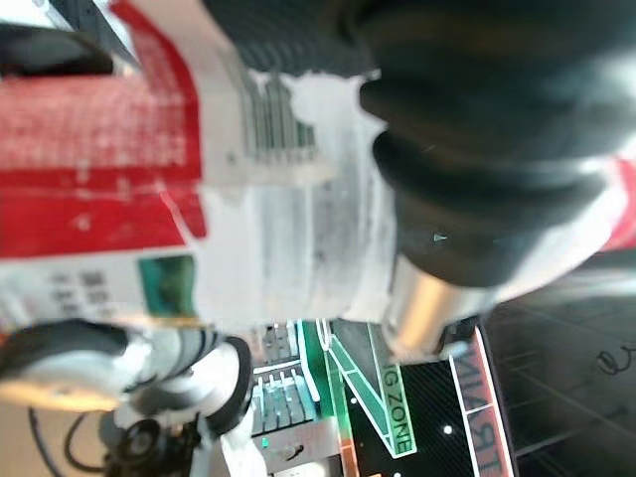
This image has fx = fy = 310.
| pixel x=148, y=315/pixel x=343, y=21 farther from lens | pixel x=148, y=315 |
| depth difference (pixel x=94, y=322 farther than pixel x=424, y=135) (cm) | 5.1 |
| distance from camera to pixel x=605, y=31 (cm) | 4.2 |
| depth order pixel x=596, y=54 vs pixel x=105, y=330 - farther | pixel x=105, y=330 |
